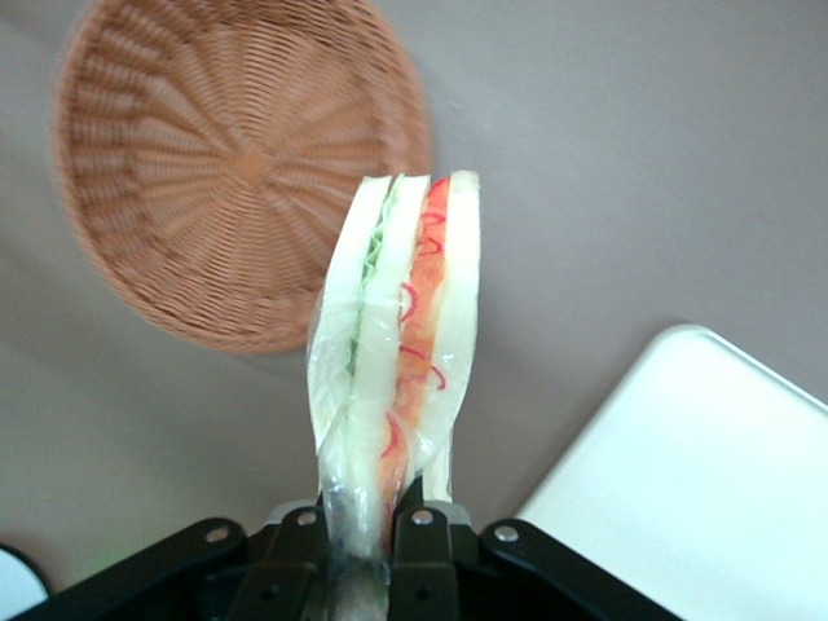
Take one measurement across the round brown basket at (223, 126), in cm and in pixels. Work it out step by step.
True size ~ 23.6 cm
Opposite edges: (60, 176), (362, 176)
Size in pixels = 362 - 60 = 302 px
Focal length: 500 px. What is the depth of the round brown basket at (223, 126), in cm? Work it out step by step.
Depth = focal length * true size / size in pixels = 500 * 23.6 / 302 = 39.1 cm
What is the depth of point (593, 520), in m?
0.458
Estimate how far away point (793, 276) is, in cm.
40.0
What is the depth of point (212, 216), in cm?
42.6
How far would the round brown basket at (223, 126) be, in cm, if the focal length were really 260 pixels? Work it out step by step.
Depth = focal length * true size / size in pixels = 260 * 23.6 / 302 = 20.3 cm
